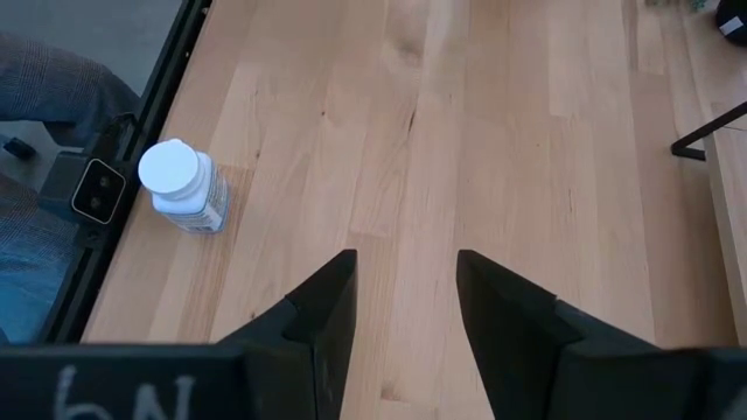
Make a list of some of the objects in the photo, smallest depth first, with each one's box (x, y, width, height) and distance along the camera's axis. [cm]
1. white pill bottle: [139, 139, 90, 94], 26.0 cm
2. black metal stand: [671, 102, 76, 59], 39.9 cm

